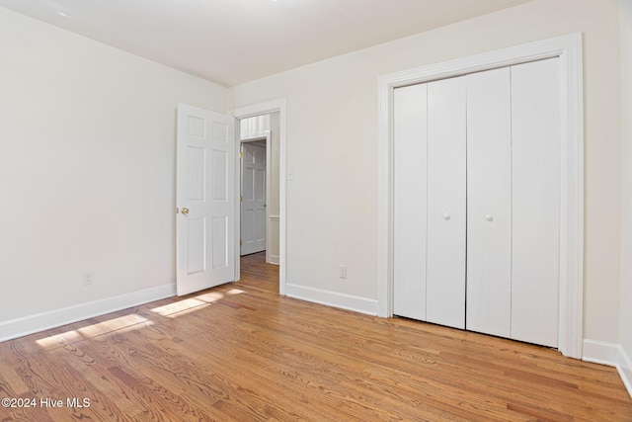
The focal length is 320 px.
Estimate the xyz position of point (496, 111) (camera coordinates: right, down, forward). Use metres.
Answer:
(1.40, -0.78, 2.51)

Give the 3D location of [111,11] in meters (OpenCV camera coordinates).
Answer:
(-1.56, -1.52, 2.46)

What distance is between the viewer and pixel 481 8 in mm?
2402

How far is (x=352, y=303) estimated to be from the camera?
10.4 ft

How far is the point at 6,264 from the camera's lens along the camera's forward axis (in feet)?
8.10

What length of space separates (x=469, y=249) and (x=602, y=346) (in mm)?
999

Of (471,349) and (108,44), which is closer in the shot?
(471,349)

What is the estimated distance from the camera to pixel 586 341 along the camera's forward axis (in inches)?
85.4

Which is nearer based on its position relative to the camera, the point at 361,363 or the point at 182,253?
the point at 361,363

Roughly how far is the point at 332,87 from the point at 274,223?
2.89 metres

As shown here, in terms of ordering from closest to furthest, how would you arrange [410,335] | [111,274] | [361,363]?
1. [361,363]
2. [410,335]
3. [111,274]

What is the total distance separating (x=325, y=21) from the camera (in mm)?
2602

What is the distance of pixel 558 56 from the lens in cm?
227

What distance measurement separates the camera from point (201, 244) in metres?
3.73

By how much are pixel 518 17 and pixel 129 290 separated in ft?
13.5

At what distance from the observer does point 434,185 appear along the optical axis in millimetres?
2783

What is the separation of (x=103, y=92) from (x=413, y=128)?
2881mm

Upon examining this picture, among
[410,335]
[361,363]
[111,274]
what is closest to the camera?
[361,363]

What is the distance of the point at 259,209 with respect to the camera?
6762 mm

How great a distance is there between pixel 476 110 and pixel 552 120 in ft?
1.70

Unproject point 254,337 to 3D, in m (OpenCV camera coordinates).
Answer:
(-0.48, 0.98, 2.51)

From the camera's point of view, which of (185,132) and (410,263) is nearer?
(410,263)

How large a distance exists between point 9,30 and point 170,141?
1462 millimetres
